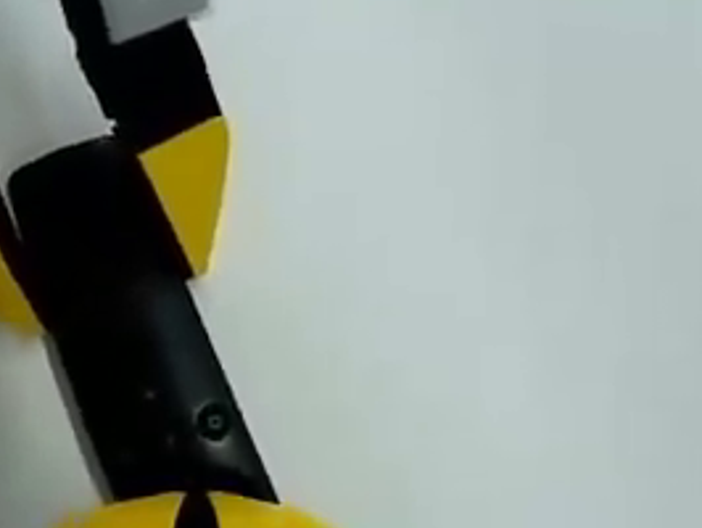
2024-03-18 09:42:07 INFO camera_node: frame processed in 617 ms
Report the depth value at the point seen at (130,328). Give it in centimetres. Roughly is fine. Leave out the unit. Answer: 13
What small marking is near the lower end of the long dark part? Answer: A small ring with a lighter centre
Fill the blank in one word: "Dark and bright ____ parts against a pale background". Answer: Yellow
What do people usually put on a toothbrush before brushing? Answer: Toothpaste
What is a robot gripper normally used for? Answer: It is used to grasp and move objects.
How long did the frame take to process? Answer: 617 ms
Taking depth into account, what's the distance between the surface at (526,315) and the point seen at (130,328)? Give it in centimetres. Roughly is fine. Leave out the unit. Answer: 12
